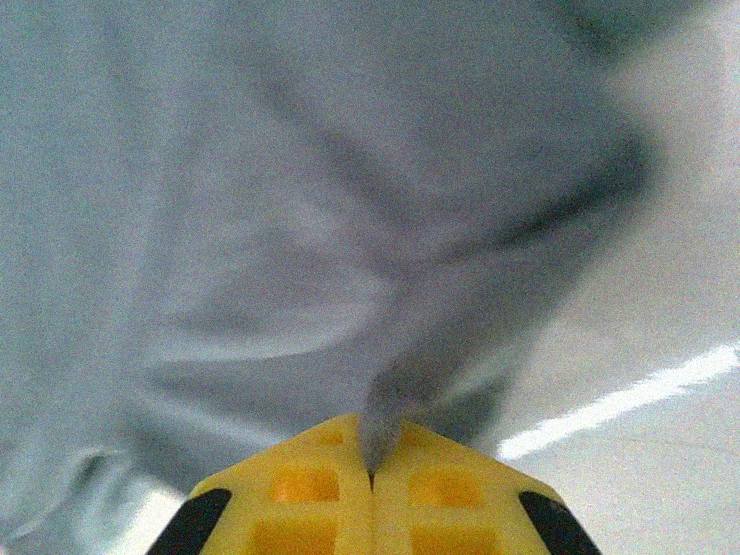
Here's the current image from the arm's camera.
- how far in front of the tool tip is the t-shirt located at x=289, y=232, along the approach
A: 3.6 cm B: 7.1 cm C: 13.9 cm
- B
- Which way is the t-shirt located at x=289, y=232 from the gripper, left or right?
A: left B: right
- A
